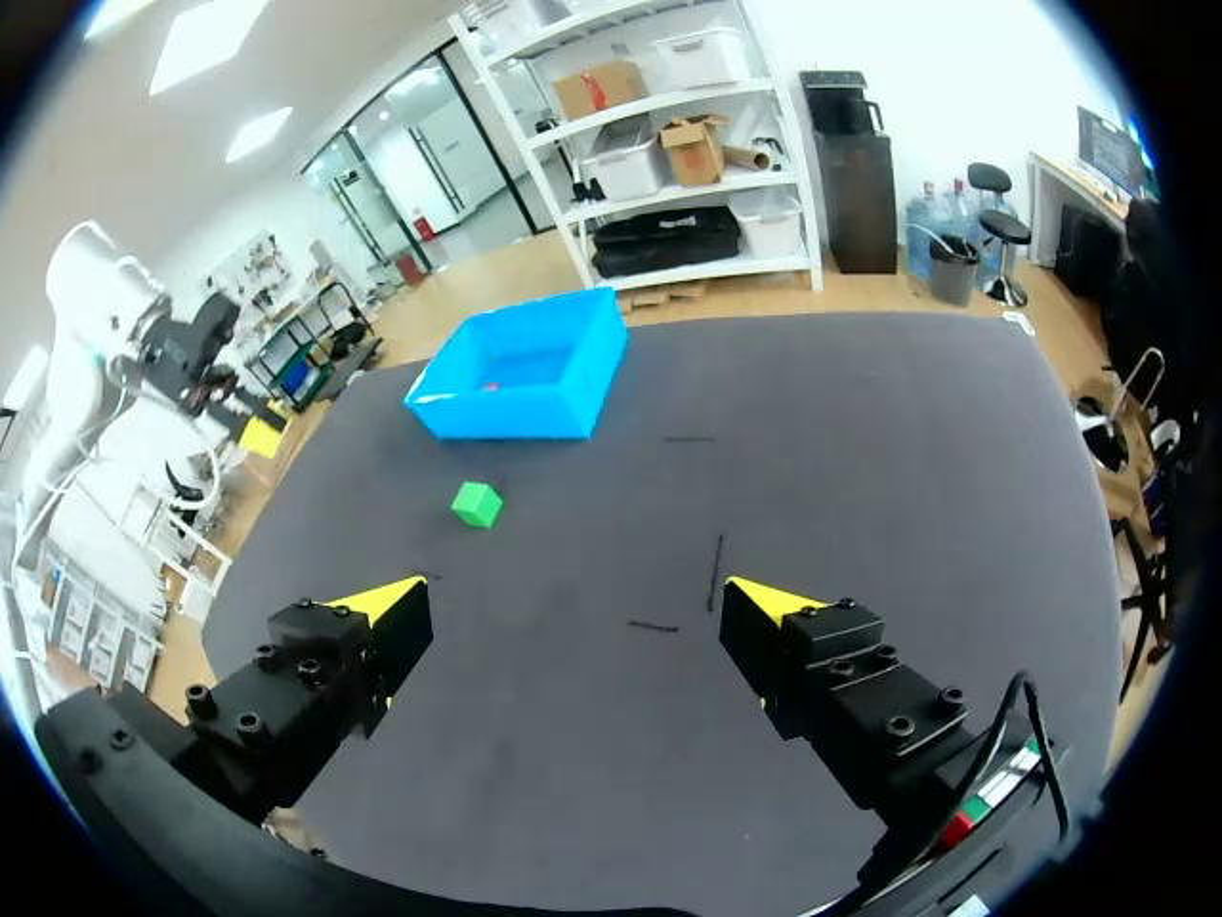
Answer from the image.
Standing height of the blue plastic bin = 7.3 cm
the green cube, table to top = 2.7 cm
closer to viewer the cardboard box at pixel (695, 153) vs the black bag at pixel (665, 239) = the cardboard box
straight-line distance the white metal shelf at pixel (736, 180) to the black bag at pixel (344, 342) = 345.8 cm
